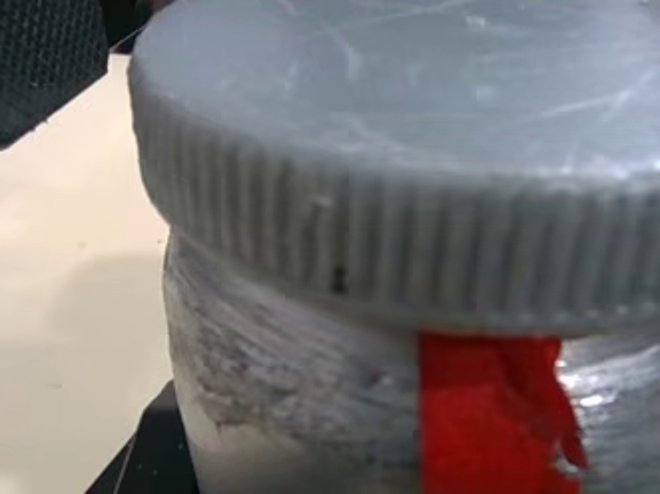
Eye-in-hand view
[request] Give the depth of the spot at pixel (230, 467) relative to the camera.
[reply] roughly 5.9 cm
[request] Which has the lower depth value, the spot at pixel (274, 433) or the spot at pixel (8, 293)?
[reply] the spot at pixel (274, 433)
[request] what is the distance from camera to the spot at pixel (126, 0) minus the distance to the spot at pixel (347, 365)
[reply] roughly 2.8 cm
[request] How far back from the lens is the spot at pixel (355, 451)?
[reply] roughly 5.3 cm
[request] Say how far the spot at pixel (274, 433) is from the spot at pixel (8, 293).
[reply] roughly 32.8 cm
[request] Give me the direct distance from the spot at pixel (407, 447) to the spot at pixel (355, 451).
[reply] roughly 0.4 cm
